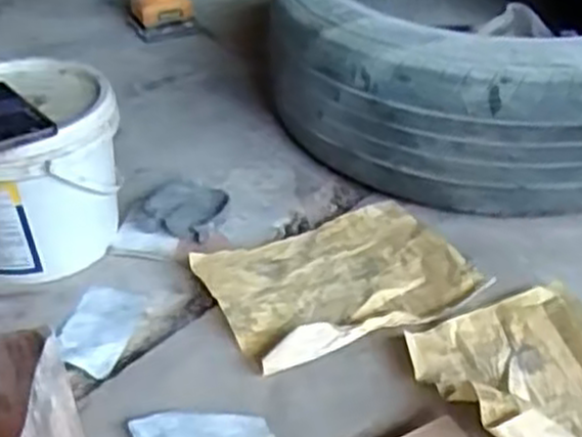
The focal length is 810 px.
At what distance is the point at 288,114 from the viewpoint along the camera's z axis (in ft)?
3.36

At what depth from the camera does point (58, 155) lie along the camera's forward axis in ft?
2.53

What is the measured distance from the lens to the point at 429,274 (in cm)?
86.4

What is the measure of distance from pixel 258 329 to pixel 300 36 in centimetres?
39.6

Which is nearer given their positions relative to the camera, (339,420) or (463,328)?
(339,420)

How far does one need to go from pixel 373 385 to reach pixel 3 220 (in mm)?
399

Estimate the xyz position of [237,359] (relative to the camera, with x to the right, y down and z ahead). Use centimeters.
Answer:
(-5.1, 13.3, 77.9)

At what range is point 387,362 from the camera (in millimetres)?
780

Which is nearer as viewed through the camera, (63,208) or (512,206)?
(63,208)

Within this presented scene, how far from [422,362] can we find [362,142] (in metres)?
0.28

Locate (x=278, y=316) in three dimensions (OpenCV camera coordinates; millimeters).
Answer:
(-13, 97, 820)

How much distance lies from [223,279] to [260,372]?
11.9 cm

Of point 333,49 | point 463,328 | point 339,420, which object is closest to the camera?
point 339,420

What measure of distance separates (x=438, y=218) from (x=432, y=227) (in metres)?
0.02

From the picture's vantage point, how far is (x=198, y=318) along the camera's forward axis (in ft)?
2.73

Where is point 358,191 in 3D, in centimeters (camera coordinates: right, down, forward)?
(8.3, -3.4, 100.5)

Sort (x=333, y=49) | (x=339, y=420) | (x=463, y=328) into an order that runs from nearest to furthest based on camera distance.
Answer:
(x=339, y=420) → (x=463, y=328) → (x=333, y=49)

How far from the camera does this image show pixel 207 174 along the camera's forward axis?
102.7 centimetres

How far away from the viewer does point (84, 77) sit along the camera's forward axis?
0.88 m

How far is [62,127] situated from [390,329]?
37.1 centimetres

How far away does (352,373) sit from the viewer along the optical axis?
0.77 m

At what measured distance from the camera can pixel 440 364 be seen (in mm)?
780
